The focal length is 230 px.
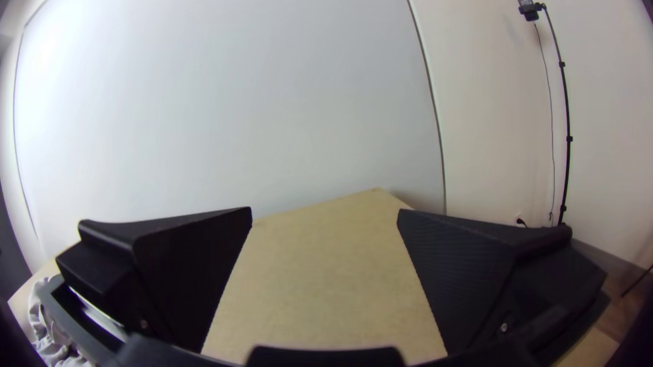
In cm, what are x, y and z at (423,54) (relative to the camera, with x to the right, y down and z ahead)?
(30.4, -31.2, 63.2)

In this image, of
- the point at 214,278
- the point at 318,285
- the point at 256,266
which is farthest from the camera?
the point at 256,266

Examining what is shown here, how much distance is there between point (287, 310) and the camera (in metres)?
0.233

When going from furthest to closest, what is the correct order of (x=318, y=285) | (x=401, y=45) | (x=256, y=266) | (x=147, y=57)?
(x=401, y=45), (x=147, y=57), (x=256, y=266), (x=318, y=285)

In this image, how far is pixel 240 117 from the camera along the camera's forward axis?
0.547 m

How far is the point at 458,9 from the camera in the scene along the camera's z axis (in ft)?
2.101

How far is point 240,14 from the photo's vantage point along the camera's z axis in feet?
1.664

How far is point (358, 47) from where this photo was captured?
1.929ft

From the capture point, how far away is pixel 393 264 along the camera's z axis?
11.18 inches

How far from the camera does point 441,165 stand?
0.691 m

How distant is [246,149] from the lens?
561 millimetres

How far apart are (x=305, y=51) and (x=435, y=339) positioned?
0.621m

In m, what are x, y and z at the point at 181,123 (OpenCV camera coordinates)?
(-0.370, -0.082, 0.516)

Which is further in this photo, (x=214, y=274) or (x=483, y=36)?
(x=483, y=36)

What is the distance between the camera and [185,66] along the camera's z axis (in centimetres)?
49.7

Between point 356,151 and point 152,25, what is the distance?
701 millimetres

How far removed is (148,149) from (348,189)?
0.568 m

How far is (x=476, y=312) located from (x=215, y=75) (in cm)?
62.3

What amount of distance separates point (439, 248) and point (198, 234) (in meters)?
0.081

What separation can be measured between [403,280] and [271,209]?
0.420 meters

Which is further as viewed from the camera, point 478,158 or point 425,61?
point 478,158

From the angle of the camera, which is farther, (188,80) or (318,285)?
(188,80)

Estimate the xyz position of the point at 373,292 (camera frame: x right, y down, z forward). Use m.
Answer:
(0.057, 0.165, 0.241)
